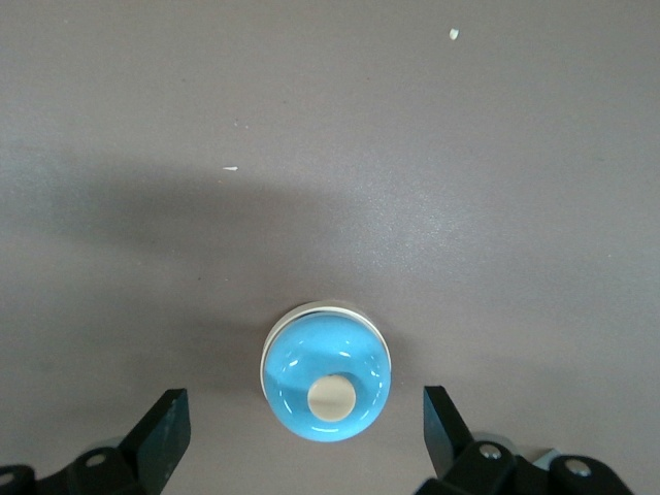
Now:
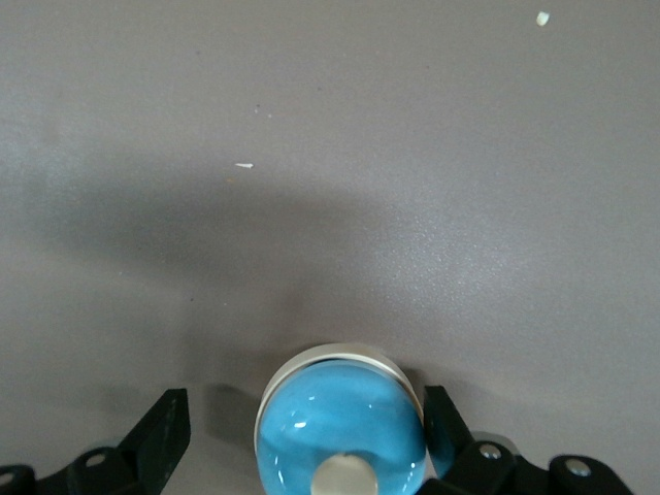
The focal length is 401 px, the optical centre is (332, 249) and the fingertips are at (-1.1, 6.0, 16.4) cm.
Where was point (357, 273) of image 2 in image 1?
[327, 245]
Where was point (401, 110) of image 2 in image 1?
[350, 114]
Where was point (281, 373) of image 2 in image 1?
[276, 327]
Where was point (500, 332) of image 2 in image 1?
[441, 280]
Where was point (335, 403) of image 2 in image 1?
[320, 343]
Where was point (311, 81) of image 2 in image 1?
[278, 97]
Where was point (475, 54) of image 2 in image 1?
[405, 65]
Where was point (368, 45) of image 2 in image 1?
[320, 64]
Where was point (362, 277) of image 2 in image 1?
[332, 248]
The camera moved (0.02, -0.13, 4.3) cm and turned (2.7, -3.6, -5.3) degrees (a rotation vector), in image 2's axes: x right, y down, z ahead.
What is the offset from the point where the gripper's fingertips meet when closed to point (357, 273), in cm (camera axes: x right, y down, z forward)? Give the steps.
In image 1: (327, 245)
Lens distortion: small
Corrected for the turn = (327, 245) rotated by (-2.7, 3.6, 5.3) degrees = (352, 265)
Shift in y = 265 - 273 = -8 px, too small to triangulate
Estimated depth ≈ 15.5 cm
Right of the camera = (x - centre x) · depth / focal length = (357 - 332) · 15.5 / 401 = 1.0 cm
Down from the camera = (y - centre y) · depth / focal length = (273 - 249) · 15.5 / 401 = 0.9 cm
Offset = (right, down, depth) - fingertips = (1.0, 0.9, 15.5) - (-1.1, 6.0, 16.4) = (2.1, -5.1, -0.9) cm
Is that point where the fingertips would close? no
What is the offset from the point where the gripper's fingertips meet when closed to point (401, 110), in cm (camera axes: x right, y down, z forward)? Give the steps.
In image 1: (350, 114)
Lens distortion: small
Corrected for the turn = (350, 114) rotated by (-2.7, 3.6, 5.3) degrees = (386, 137)
Shift in y = 137 - 110 = 27 px
Pixels from centre = 137 - 249 = -112 px
Depth = (focal length · move down - pixels from centre · move ahead) / shift = (401 · (-0.13) - (-112) · 4.3) / 27 = (-52.13 - (-481.6)) / 27 = 429.47 / 27 = 15.9 cm
Right of the camera = (x - centre x) · depth / focal length = (401 - 332) · 15.9 / 401 = 2.7 cm
Down from the camera = (y - centre y) · depth / focal length = (110 - 249) · 15.9 / 401 = -5.5 cm
Offset = (right, down, depth) - fingertips = (2.7, -5.5, 15.9) - (-1.1, 6.0, 16.4) = (3.8, -11.5, -0.5) cm
Is that point where the fingertips would close? no
